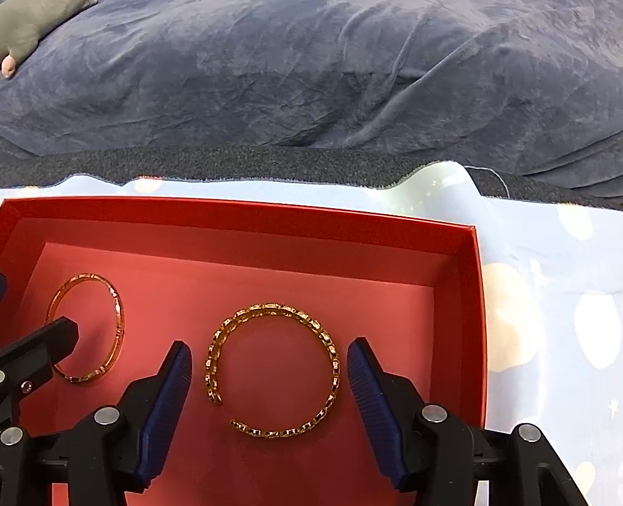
Q: Is the point at x=105, y=8 more in the foreground than the red box at x=234, y=216?
[a] Yes
[b] No
A: b
Q: dist the red box at x=234, y=216 to the point at x=332, y=100?
[a] 30.2 cm
[b] 90.3 cm
[c] 52.3 cm
[d] 156.1 cm
A: c
Q: Depth to the point at x=260, y=227, please.
[a] 27.1 cm
[b] 7.4 cm
[c] 3.9 cm
[d] 14.2 cm
A: d
